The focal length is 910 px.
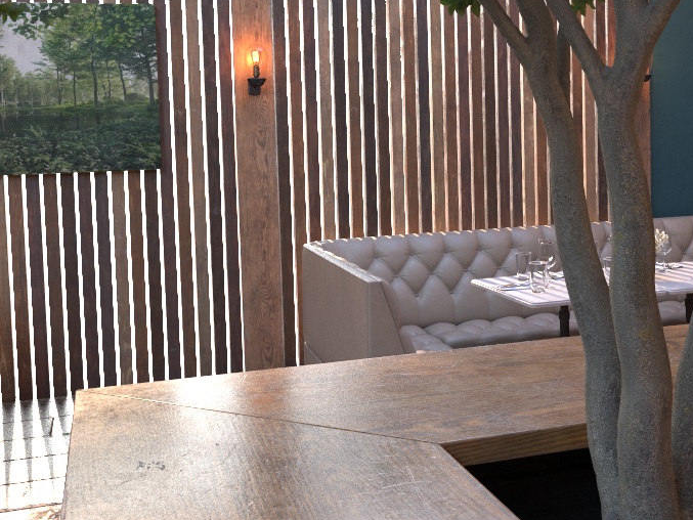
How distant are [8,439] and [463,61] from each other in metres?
3.57

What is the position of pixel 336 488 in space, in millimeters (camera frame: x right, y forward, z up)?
(-15, 1463, -358)

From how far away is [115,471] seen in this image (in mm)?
1585

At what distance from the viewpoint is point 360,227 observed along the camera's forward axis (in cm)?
598

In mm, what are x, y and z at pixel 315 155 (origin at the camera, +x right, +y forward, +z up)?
(-198, 5840, 679)

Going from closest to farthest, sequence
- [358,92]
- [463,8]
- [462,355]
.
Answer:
[463,8] < [462,355] < [358,92]

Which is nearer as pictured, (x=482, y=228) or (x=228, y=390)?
(x=228, y=390)

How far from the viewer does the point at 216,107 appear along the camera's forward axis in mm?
5641

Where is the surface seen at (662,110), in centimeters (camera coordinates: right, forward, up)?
(233, 649, 110)

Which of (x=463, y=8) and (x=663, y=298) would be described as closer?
(x=463, y=8)

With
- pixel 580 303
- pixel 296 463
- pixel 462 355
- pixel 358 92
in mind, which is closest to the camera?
pixel 580 303

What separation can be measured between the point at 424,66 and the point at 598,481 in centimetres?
474

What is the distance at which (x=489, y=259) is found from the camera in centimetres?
598

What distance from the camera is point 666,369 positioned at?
1340mm

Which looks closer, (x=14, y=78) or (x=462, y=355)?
(x=462, y=355)

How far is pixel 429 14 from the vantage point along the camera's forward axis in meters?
5.93

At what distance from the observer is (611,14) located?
6.24 m

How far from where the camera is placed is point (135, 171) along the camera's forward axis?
219 inches

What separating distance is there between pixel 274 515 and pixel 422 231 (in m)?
4.79

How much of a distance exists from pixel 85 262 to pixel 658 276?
3.38 metres

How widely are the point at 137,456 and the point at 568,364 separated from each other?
1.00m

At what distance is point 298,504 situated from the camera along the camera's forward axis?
4.63 ft

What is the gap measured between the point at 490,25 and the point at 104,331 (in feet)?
10.5
